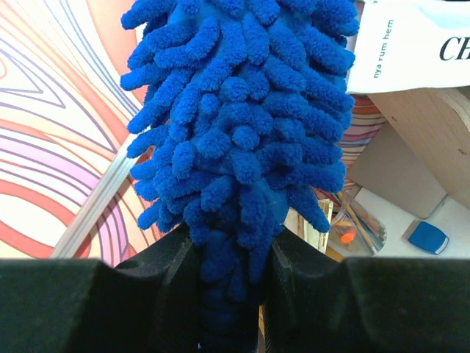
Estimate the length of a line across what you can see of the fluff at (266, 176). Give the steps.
Actual size ≈ 8.0 cm
Opposite edges: (132, 176), (344, 176)
Apparent size = 344 - 132 = 212 px
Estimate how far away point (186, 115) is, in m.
0.096
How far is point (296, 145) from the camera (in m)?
0.096
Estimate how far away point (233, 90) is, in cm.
9.1
